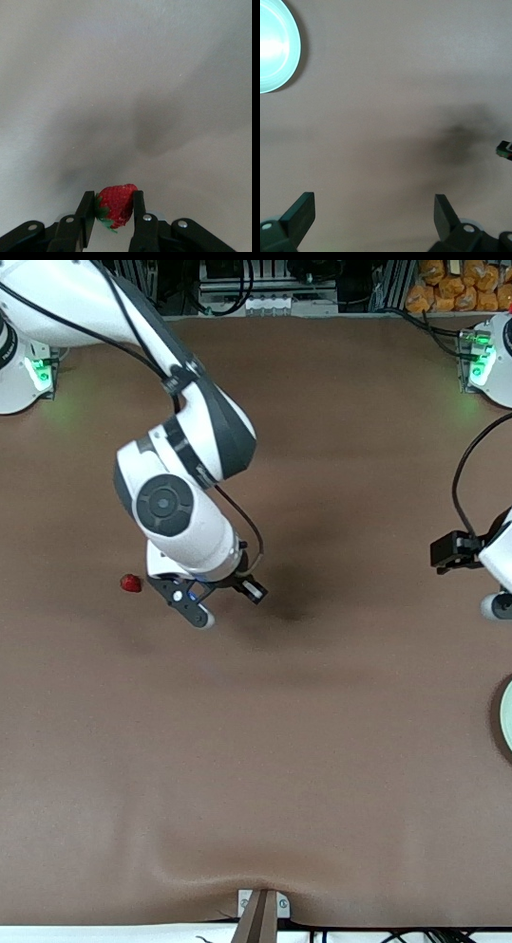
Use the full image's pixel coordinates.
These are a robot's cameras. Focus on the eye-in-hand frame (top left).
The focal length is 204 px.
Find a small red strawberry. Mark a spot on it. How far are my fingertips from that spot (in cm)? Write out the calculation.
Where the fingertips would meet: pixel (113, 200), depth ≈ 16.4 cm
Small red strawberry: pixel (116, 206), depth ≈ 14.3 cm
Forward = object depth − fingertip depth = 14.3 − 16.4 = -2.1 cm
Right of the fingertips ≈ 0.3 cm
Down from the fingertips ≈ -0.4 cm
Distance = √(forward² + right² + down²) = √((-2.1)² + 0.3² + (-0.4)²) = 2.2 cm
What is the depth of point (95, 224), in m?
0.26
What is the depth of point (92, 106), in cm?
21.5
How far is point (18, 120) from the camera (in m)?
0.23
